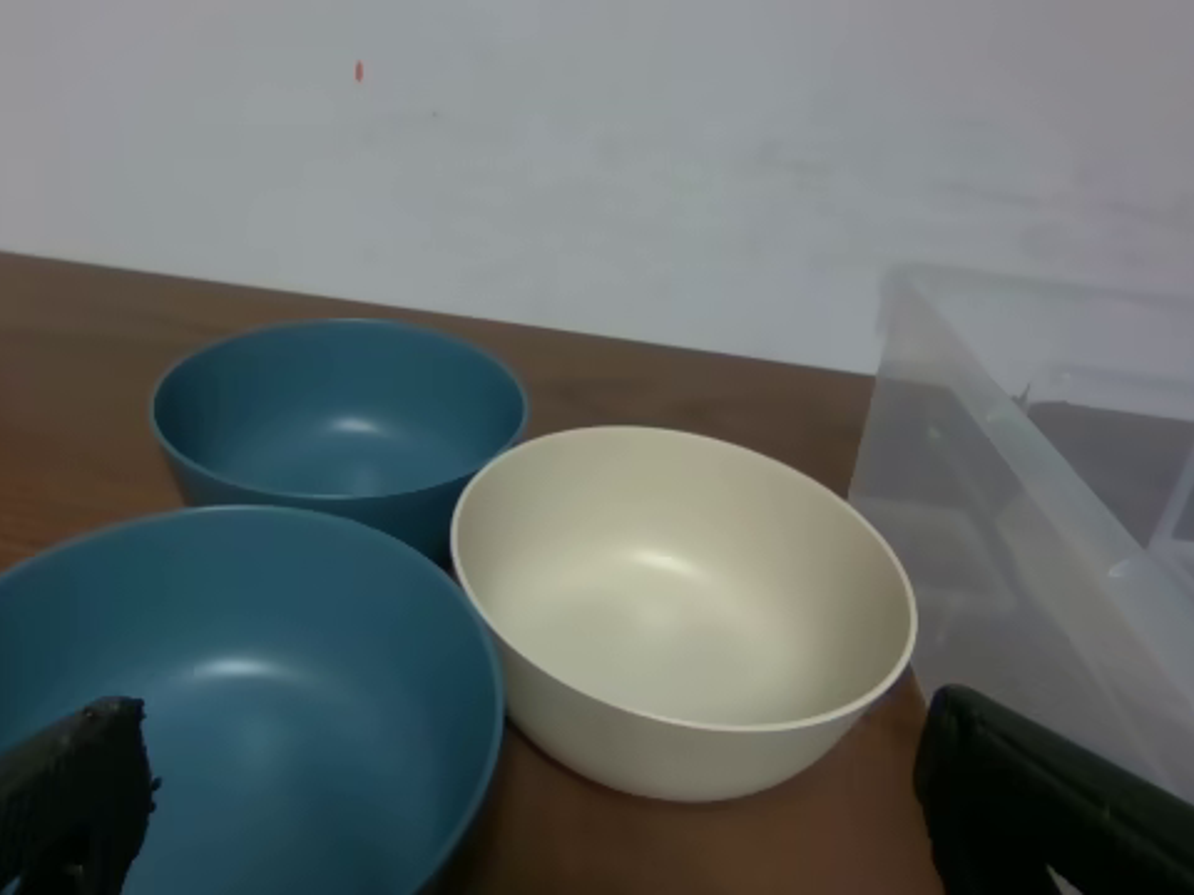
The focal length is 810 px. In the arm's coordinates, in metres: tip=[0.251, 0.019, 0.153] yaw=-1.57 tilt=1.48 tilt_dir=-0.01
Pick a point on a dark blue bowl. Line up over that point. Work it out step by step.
Dark blue bowl: at (344, 418)
Where the gripper would land: below the picture
Offset right in the picture ≈ -0.079 m
Offset up in the picture ≈ 0.331 m
Picture right, in the arm's axes = (cos(yaw), sin(yaw)) = (cos(-1.57), sin(-1.57)) = (0.001, -1.000)
Picture up, in the arm's axes = (-sin(yaw), cos(yaw)) = (1.000, 0.001)
Move = offset right * picture right + offset up * picture up = -0.079 * (0.001, -1.000) + 0.331 * (1.000, 0.001) = (0.331, 0.079) m
Target = tip + move = (0.251, 0.019) + (0.331, 0.079) = (0.582, 0.098) m
Length of the move = sqrt(0.331^2 + 0.079^2) = 0.340 m
Lined up before moving (within 0.02 m)? 0.340 >= 0.02, so no
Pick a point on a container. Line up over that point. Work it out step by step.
Container: at (1078, 486)
Where the gripper would land: below the picture
Offset right in the picture ≈ 0.164 m
Offset up in the picture ≈ 0.125 m
Picture right, in the arm's axes = (cos(yaw), sin(yaw)) = (cos(-1.57), sin(-1.57)) = (0.001, -1.000)
Picture up, in the arm's axes = (-sin(yaw), cos(yaw)) = (1.000, 0.001)
Move = offset right * picture right + offset up * picture up = 0.164 * (0.001, -1.000) + 0.125 * (1.000, 0.001) = (0.125, -0.164) m
Target = tip + move = (0.251, 0.019) + (0.125, -0.164) = (0.376, -0.145) m
Length of the move = sqrt(0.125^2 + (-0.164)^2) = 0.206 m
Lined up before moving (within 0.02 m)? 0.206 >= 0.02, so no
